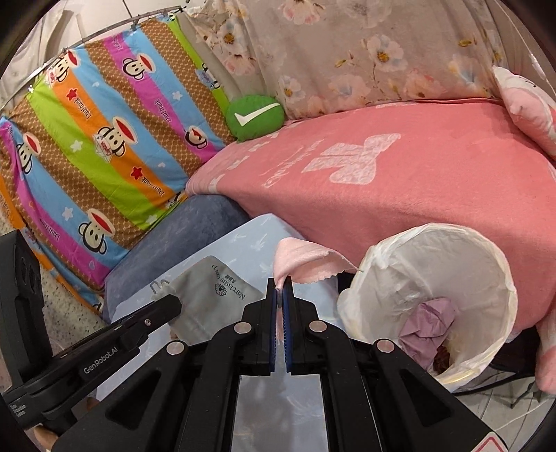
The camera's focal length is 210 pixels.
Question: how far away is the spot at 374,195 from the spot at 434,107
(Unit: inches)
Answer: about 22.8 inches

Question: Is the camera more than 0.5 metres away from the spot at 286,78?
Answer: yes

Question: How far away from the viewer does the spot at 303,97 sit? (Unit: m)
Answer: about 1.002 metres

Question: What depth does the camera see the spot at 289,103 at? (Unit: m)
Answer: about 1.078 metres

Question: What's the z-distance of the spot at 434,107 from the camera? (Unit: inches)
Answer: about 21.1 inches

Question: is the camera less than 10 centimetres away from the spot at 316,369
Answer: yes

